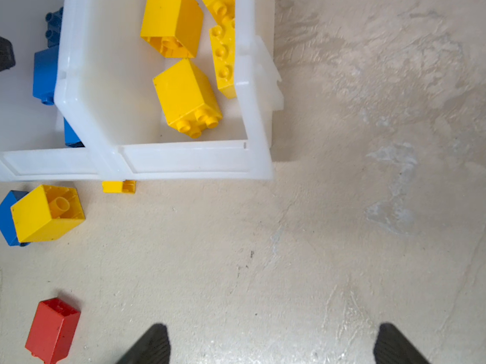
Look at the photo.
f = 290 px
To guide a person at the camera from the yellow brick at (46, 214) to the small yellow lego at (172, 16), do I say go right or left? right
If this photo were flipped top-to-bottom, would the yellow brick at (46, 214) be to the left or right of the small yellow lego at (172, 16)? left
